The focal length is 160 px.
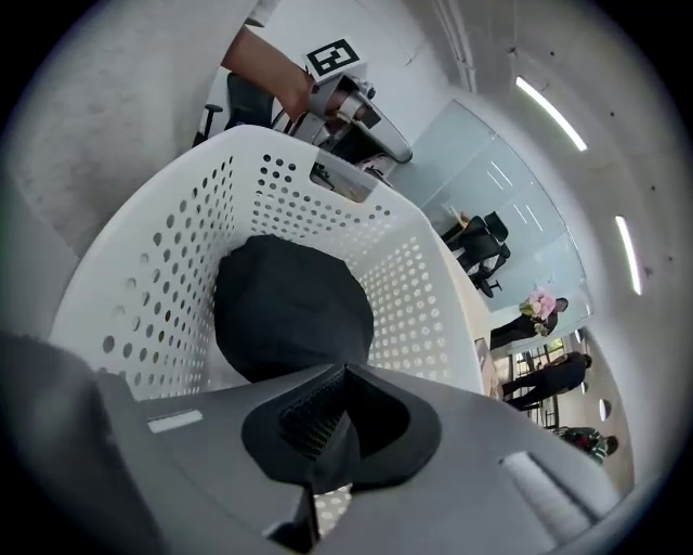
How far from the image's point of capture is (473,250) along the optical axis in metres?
1.576

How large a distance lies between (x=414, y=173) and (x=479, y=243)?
2.282 metres

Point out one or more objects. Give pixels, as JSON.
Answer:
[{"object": "basket wall", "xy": [162, 271]}]

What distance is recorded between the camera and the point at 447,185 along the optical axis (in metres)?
2.617

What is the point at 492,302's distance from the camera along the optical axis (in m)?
2.804

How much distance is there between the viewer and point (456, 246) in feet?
5.794

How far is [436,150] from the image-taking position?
2.433m

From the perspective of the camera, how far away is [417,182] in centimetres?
296.0

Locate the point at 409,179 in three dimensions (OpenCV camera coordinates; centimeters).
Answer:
(133.9, -211.1, 303.0)

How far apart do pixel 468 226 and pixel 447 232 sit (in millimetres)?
1073

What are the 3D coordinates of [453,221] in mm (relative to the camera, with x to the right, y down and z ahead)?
(2118, -1140, 2823)

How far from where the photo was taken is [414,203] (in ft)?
10.462

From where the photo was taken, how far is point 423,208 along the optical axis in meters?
3.099

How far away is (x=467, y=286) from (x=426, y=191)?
295.1 centimetres

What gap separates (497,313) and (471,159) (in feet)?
10.601
